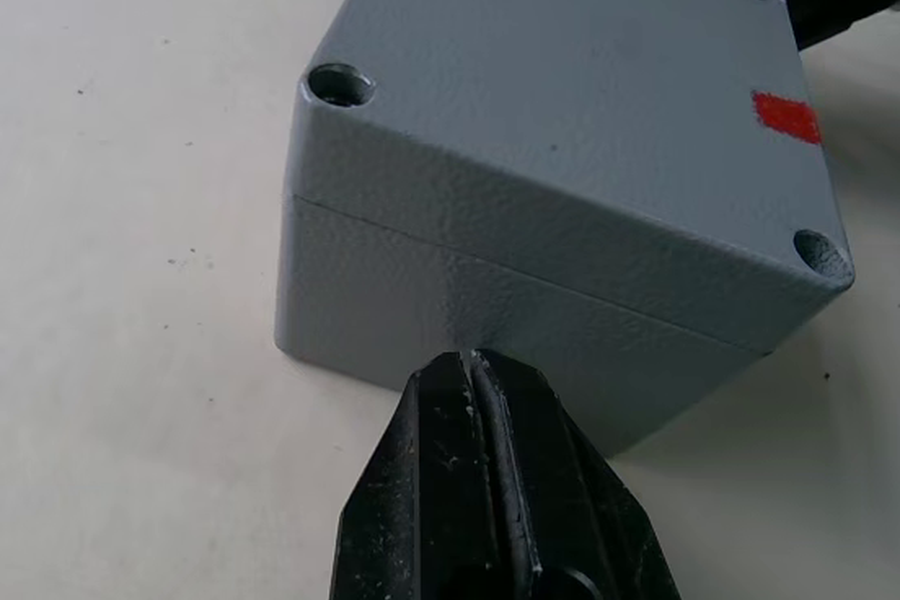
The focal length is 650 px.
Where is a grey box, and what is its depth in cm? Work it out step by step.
Location: (543, 172)
Edge pixels: (297, 96), (850, 260)
Size in pixels = √((850 - 297)² + (260 - 96)²) = 577 px
Physical size ≈ 6.9 cm
Depth = focal length · physical size / size in pixels = 650 · 6.9 / 577 = 7.8 cm
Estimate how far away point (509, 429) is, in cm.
7.6
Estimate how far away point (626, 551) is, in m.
0.062
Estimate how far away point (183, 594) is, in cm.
9.5
